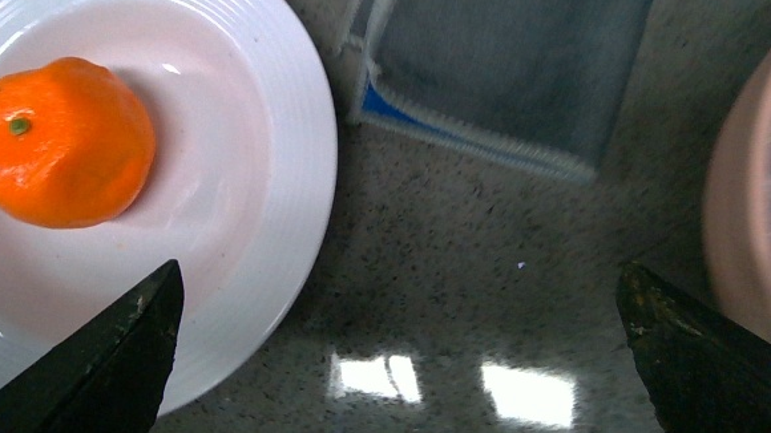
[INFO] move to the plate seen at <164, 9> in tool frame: Left 9.7cm, up 0.2cm, forward 18.2cm.
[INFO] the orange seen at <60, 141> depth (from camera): 20.5cm.
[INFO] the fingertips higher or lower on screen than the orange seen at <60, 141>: Lower.
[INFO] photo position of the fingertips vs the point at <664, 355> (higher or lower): Higher.
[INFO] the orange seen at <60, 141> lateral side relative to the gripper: Left.
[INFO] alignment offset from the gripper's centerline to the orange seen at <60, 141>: Left 12.0cm, down 2.8cm.
